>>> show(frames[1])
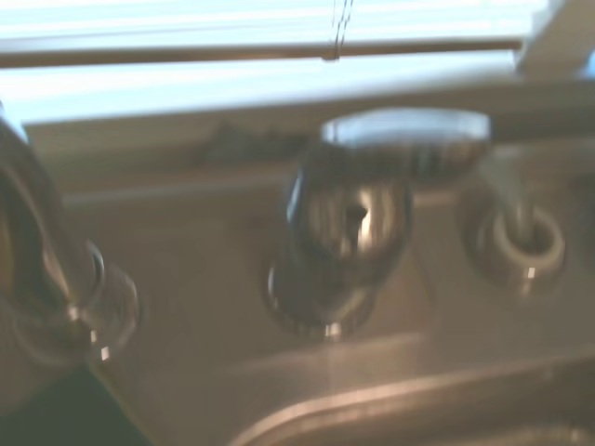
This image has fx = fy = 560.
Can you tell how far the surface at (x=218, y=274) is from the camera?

0.417 m

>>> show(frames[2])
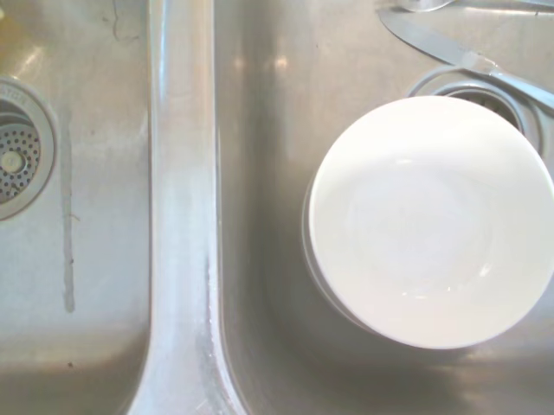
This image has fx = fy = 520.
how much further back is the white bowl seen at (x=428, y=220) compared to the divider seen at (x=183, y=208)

0.091 m

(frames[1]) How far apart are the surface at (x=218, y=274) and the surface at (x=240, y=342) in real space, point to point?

0.054 m

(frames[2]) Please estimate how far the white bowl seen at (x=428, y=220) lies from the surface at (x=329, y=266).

0.070 m

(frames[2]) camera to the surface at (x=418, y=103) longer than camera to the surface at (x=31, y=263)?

Nope

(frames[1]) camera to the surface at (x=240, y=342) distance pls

0.400 m

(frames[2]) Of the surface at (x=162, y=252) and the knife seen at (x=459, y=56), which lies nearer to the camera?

The surface at (x=162, y=252)

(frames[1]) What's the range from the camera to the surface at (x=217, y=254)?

0.423 m

